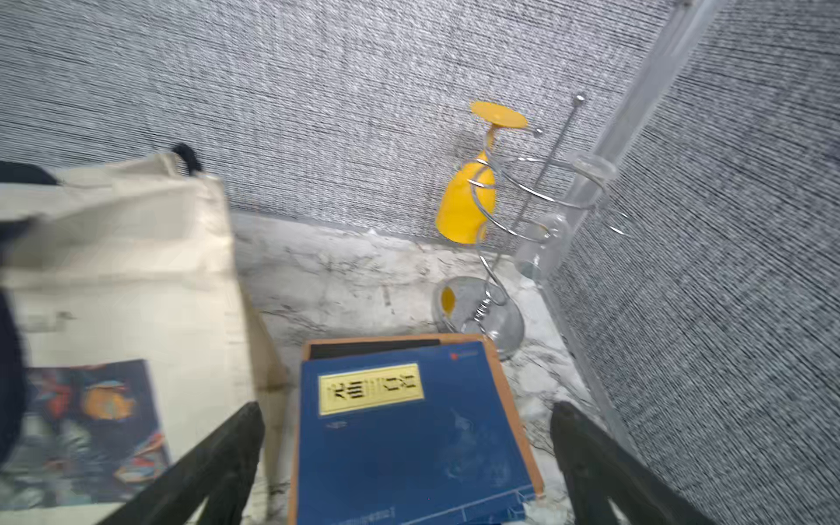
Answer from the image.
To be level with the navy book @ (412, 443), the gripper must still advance 9.6 centimeters.
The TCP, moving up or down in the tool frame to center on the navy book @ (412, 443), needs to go 15.8 centimeters down.
